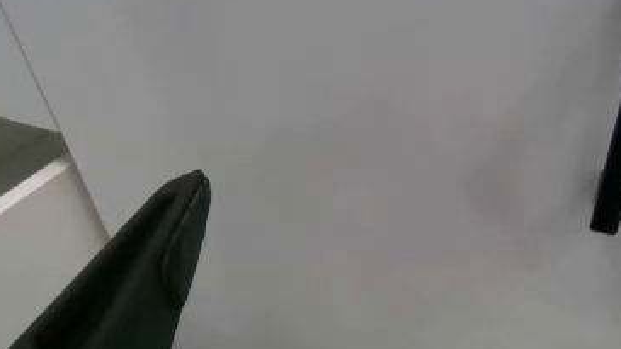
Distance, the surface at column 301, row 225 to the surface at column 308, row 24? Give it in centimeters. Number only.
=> 12.9
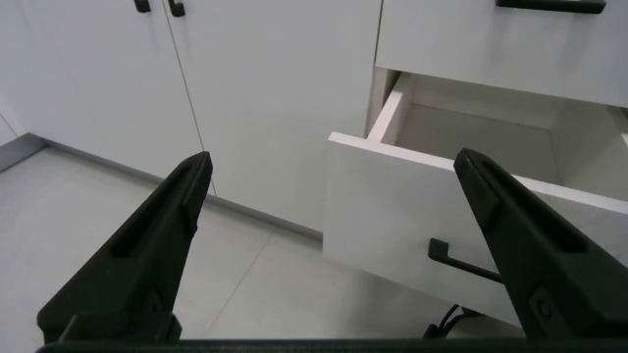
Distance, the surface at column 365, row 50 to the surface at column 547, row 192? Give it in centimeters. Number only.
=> 29.9
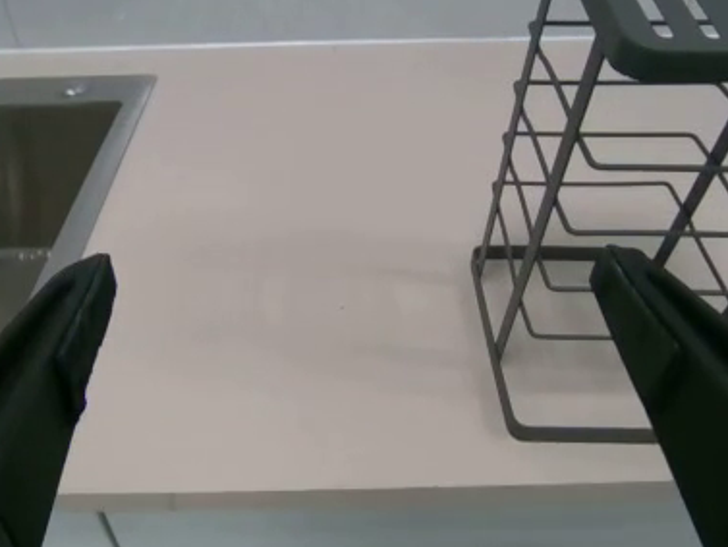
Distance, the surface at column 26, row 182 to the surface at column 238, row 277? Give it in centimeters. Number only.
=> 33.9
